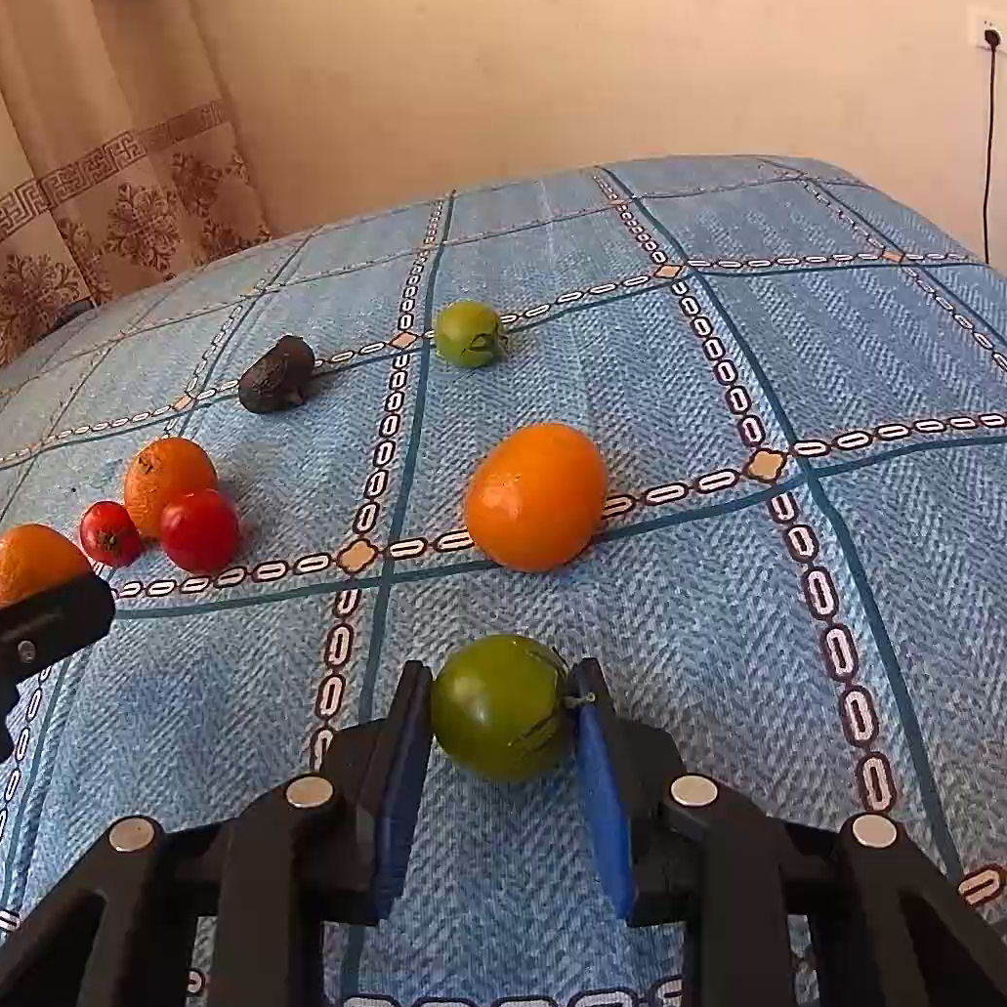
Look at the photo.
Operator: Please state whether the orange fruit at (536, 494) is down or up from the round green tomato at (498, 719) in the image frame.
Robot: Up
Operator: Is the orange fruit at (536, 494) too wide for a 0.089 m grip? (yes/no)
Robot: No
